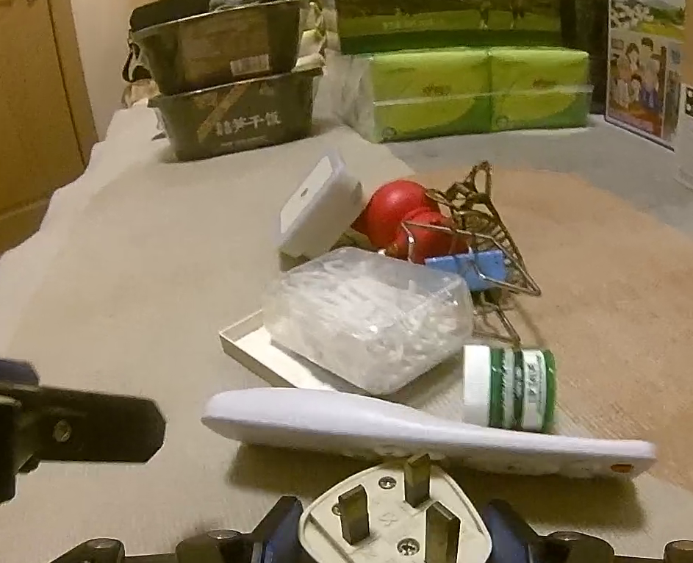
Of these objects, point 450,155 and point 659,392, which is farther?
point 450,155

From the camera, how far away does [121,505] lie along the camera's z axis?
180 millimetres

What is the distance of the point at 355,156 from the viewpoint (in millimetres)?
529

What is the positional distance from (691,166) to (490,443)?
395 millimetres

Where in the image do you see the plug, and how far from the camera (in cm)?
(395, 558), 11.4 cm

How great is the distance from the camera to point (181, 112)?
23.08 inches

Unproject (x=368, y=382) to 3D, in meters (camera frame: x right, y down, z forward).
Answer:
(0.008, 0.037, 0.201)

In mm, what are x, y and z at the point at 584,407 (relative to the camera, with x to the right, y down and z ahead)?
(93, 47, 196)

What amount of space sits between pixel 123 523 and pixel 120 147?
732 mm

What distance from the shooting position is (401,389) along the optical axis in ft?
0.717

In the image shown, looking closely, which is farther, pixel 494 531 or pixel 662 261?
pixel 662 261

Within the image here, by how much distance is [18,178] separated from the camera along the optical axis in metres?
1.593

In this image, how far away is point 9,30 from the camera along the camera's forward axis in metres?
1.381

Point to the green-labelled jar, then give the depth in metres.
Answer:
[508,385], 0.177 metres

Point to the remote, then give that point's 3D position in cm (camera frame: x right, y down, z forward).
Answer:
[424,433], at (2.1, 4.0, 14.2)

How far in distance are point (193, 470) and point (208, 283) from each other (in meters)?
0.154

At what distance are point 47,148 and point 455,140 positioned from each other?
5.014 feet

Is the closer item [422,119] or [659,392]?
[659,392]

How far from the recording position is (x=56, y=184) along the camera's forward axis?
164.0 centimetres

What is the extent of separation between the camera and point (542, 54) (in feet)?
1.804
